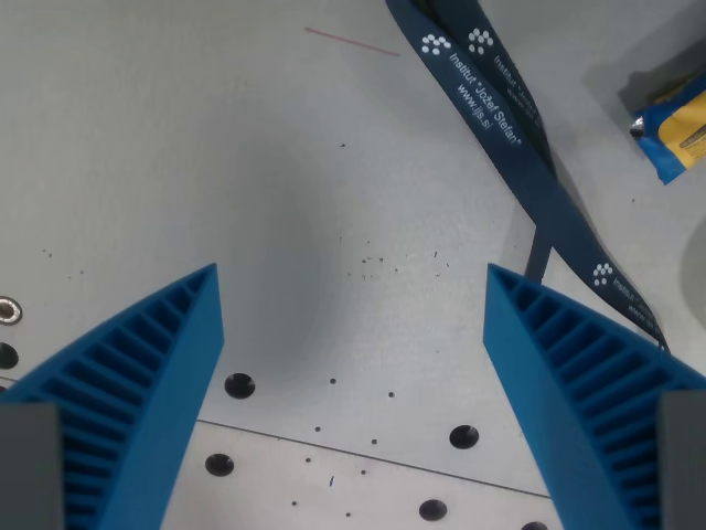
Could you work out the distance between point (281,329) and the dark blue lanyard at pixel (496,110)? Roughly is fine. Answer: 17 centimeters.
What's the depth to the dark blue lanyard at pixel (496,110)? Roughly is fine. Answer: 32 centimeters.
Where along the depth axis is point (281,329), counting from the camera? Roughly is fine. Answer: 38 centimeters.
